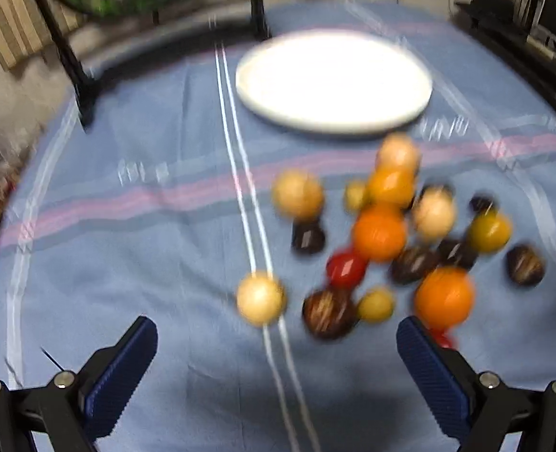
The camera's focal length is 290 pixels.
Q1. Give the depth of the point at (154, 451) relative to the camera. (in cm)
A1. ~16 cm

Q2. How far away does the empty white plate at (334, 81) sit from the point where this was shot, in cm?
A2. ~37 cm

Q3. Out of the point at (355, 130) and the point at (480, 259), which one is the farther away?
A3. The point at (355, 130)

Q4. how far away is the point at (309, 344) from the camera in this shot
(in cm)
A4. ~20 cm

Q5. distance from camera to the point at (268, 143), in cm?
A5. ~32 cm

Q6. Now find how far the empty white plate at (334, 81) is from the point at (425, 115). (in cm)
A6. ~14 cm

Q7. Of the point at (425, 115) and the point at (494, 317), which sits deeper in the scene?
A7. The point at (425, 115)

